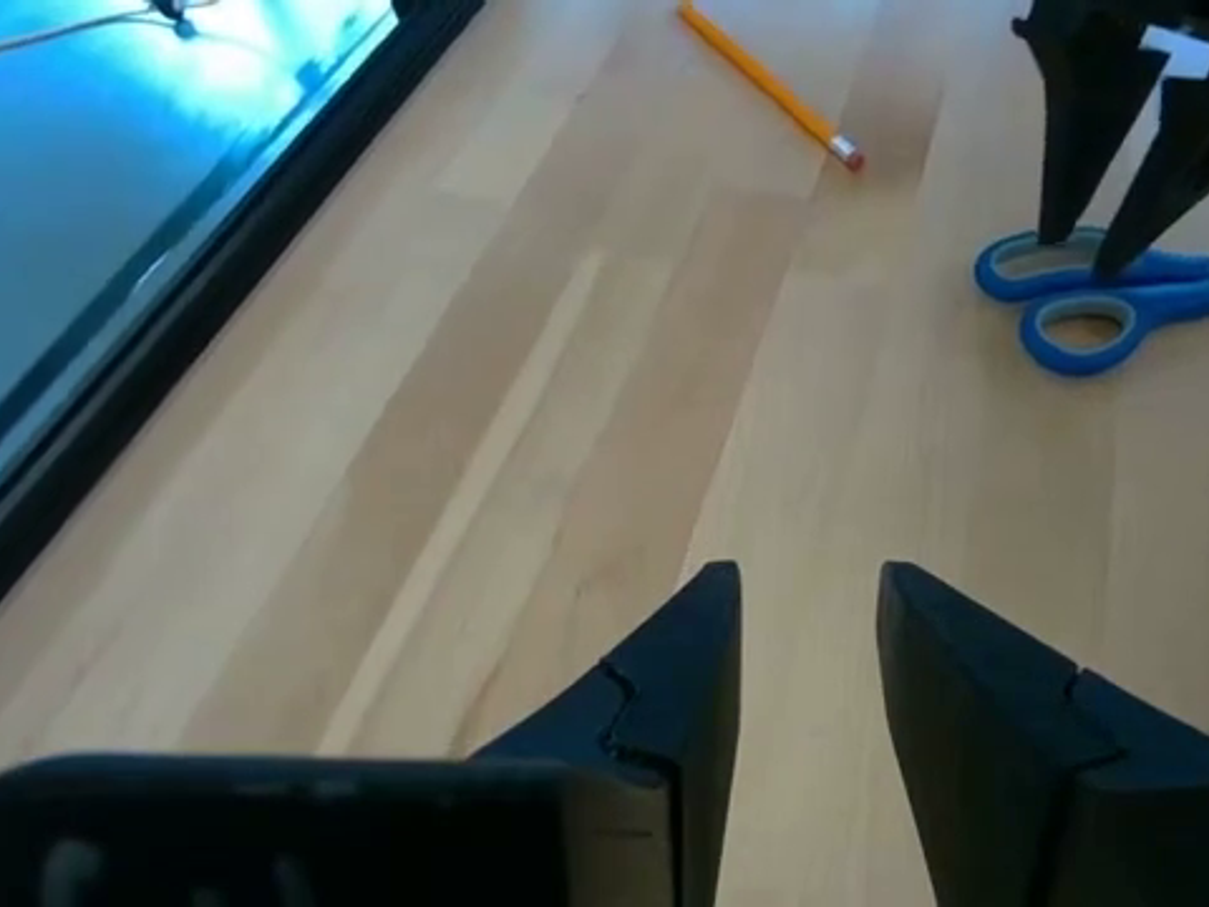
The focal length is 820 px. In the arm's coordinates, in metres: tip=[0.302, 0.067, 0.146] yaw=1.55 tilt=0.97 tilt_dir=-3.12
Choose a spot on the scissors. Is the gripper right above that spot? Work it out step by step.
Scissors: pixel (1174, 288)
Going straight down, the gripper lands at: (785, 843)
Error right in the image ≈ 0.165 m
Error up in the image ≈ 0.199 m
Image right, in the arm's axes = (cos(yaw), sin(yaw)) = (cos(1.55), sin(1.55)) = (0.021, 1.000)
Image up, in the arm's axes = (-sin(yaw), cos(yaw)) = (-1.000, 0.021)
Move = error right × image right + error up × image up = 0.165 × (0.021, 1.000) + 0.199 × (-1.000, 0.021) = (-0.196, 0.169) m
New position = tip + move = (0.302, 0.067) + (-0.196, 0.169) = (0.106, 0.236) m
Length of the move = √((-0.196)² + 0.169²) = 0.259 m
Lined up (within 0.02 m)? 0.259 ≥ 0.02, so no
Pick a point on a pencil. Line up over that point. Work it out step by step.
Pencil: pixel (771, 86)
Going straight down, the gripper lands at: (785, 843)
Error right in the image ≈ 0.008 m
Error up in the image ≈ 0.362 m
Image right, in the arm's axes = (cos(yaw), sin(yaw)) = (cos(1.55), sin(1.55)) = (0.021, 1.000)
Image up, in the arm's axes = (-sin(yaw), cos(yaw)) = (-1.000, 0.021)
Move = error right × image right + error up × image up = 0.008 × (0.021, 1.000) + 0.362 × (-1.000, 0.021) = (-0.362, 0.016) m
New position = tip + move = (0.302, 0.067) + (-0.362, 0.016) = (-0.060, 0.083) m
Length of the move = √((-0.362)² + 0.016²) = 0.362 m
Lined up already (within 0.02 m)? 0.362 ≥ 0.02, so no
